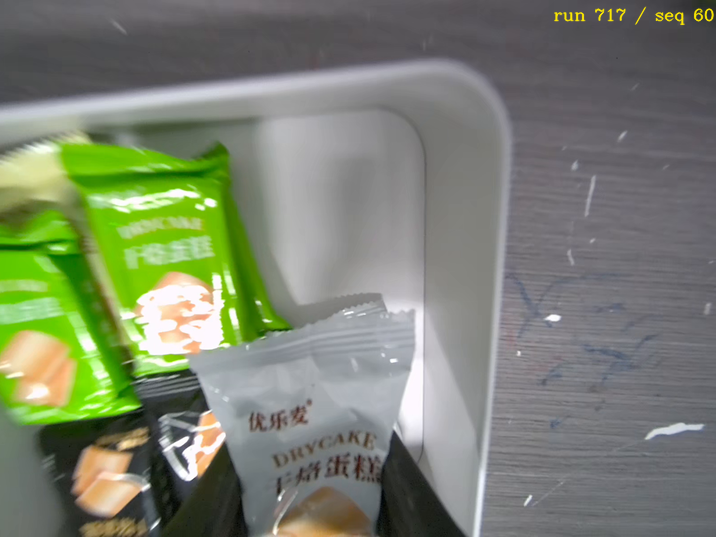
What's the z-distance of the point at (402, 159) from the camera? About 13.0 cm.
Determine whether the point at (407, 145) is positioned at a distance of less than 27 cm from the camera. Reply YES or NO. YES.
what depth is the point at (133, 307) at About 9.5 cm.
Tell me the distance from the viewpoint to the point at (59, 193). About 9.2 cm.
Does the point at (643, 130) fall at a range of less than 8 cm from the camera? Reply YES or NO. NO.
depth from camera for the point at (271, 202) About 12.6 cm.
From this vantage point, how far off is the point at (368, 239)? About 13.7 cm.
